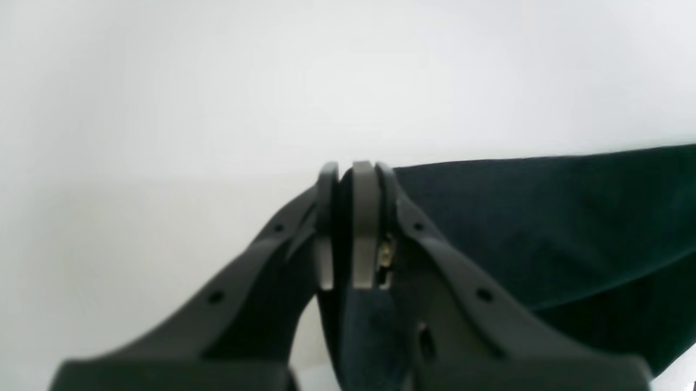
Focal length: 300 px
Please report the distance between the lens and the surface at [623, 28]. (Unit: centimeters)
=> 21.6 cm
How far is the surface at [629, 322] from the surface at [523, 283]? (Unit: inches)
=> 3.1 in
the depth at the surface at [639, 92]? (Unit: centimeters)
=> 21.4 cm
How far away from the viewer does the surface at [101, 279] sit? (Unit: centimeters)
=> 15.3 cm
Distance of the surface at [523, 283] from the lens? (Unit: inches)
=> 7.3 in
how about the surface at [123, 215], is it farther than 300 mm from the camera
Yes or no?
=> no
